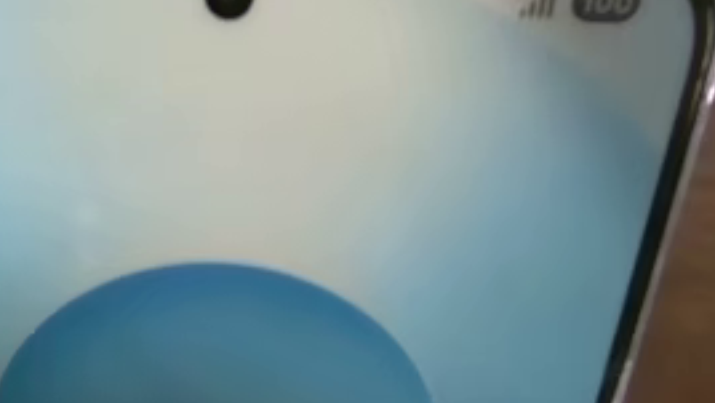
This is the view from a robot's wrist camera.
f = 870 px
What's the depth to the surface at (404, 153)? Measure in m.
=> About 0.07 meters
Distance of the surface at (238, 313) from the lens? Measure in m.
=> About 0.07 meters
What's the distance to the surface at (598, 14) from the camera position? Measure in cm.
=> About 7 centimeters
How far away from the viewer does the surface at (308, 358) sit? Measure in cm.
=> About 8 centimeters
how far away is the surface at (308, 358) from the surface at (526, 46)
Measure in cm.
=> About 3 centimeters
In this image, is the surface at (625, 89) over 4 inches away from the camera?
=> Nope
